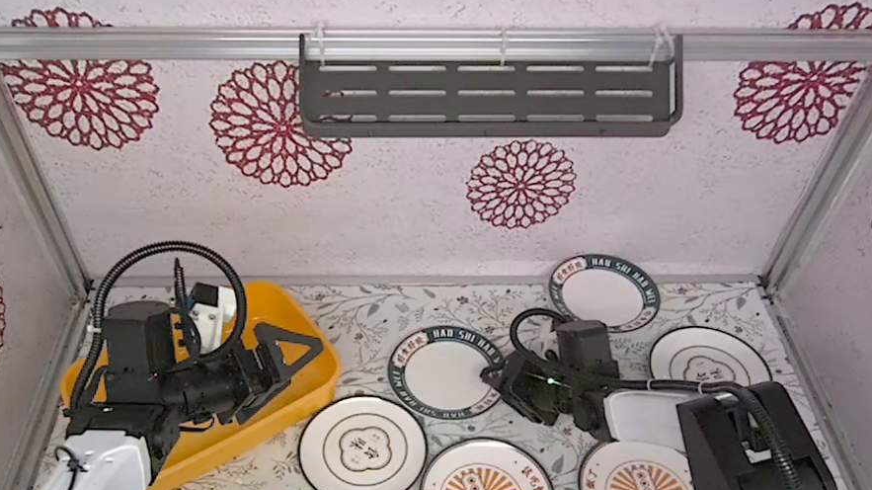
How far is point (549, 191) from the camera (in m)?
1.17
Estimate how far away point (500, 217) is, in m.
1.21
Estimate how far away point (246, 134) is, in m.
1.08
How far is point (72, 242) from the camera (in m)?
1.22
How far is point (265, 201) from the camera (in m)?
1.17
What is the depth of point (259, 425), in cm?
97.8
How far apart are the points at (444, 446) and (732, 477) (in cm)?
48.4
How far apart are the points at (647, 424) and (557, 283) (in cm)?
52.1
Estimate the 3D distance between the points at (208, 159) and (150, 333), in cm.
51.3
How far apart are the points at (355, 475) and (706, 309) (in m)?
0.65
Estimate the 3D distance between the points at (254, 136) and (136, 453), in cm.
62.0
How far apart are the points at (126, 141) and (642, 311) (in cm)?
84.0
